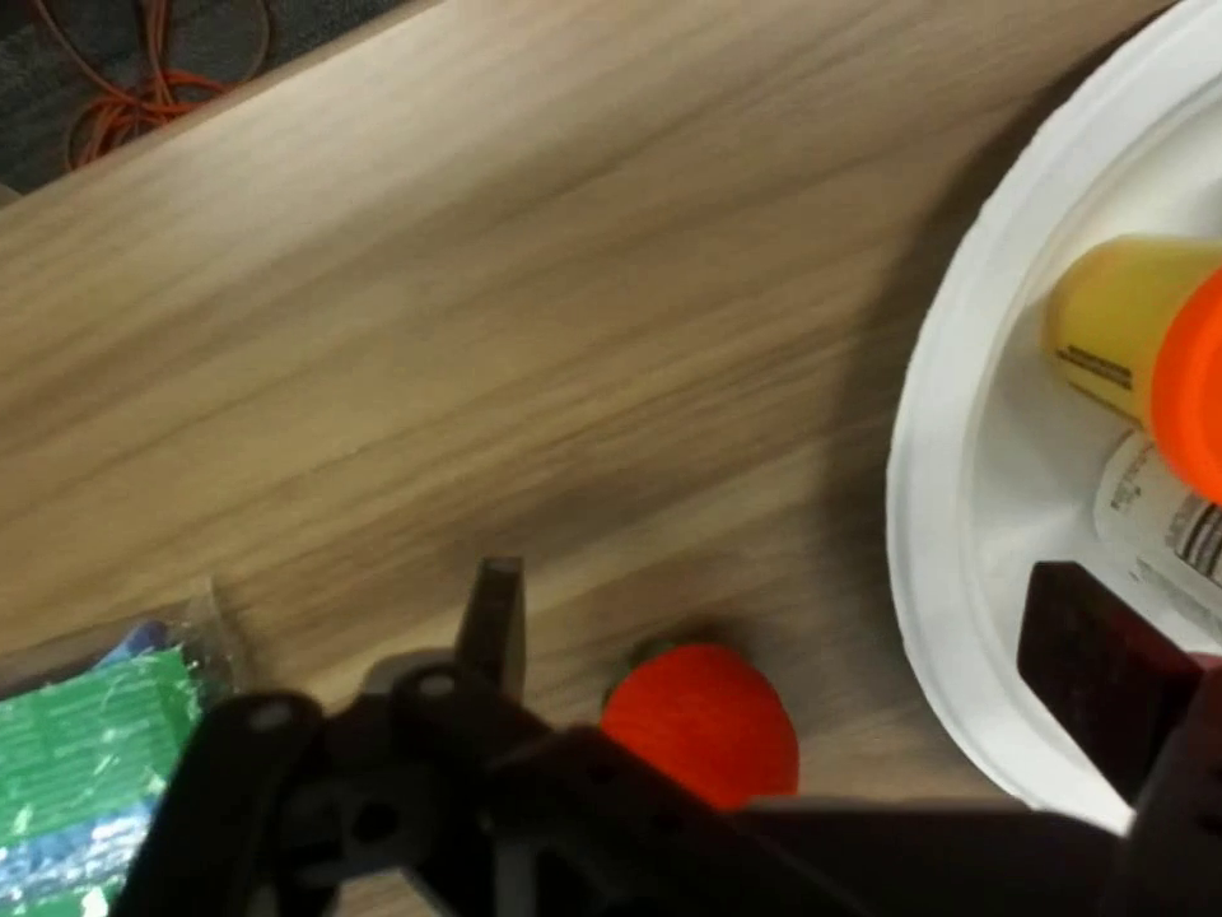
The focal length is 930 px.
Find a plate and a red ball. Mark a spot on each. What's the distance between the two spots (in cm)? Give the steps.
Plate: at (1148, 161), depth: about 19.5 cm
Red ball: at (695, 715), depth: about 19.8 cm
Gap across the image: about 15.0 cm
Depth gap = 19.8 - 19.5 = 0.3 cm
Total distance = sqrt(gap across the image^2 + depth gap^2) = sqrt(15.0^2 + 0.3^2) = 15.0 cm
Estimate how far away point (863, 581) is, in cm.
22.8
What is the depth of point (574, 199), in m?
0.191
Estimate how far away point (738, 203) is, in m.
0.194
